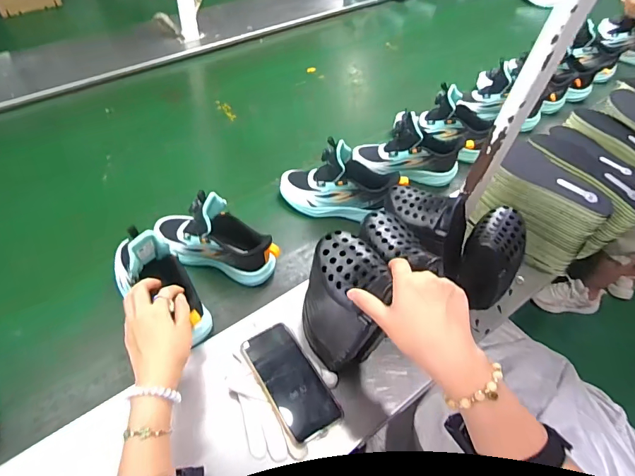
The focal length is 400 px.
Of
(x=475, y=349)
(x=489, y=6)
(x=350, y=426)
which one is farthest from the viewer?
(x=489, y=6)

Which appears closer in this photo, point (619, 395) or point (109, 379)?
point (109, 379)

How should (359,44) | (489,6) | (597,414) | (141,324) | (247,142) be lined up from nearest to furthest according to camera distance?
(141,324)
(597,414)
(247,142)
(359,44)
(489,6)

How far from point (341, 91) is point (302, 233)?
0.534 meters

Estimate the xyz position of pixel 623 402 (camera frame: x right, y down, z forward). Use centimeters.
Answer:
(92.8, 50.4, 130.4)

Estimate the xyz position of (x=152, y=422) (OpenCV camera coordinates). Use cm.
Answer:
(-17.3, 19.3, 41.0)

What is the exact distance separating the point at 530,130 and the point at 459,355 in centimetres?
86.4

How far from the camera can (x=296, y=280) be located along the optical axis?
0.699 metres

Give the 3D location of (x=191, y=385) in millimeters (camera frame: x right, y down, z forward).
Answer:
(-177, 207, 553)

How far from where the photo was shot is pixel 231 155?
1237mm

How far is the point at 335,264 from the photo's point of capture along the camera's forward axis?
48.8cm

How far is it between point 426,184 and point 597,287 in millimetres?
895

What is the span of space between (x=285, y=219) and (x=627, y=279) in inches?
52.14

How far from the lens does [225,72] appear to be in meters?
1.203

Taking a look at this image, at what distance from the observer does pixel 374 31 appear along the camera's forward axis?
1368 millimetres

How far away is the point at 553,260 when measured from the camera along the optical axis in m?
0.711

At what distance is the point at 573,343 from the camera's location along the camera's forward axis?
1462mm

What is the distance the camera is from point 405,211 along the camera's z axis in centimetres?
61.9

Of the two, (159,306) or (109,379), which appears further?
(109,379)

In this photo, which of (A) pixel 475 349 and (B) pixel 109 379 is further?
(B) pixel 109 379

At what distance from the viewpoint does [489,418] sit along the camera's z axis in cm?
37.0

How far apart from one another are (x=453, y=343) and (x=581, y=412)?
28.52 inches

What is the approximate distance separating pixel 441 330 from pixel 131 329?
34.9 cm
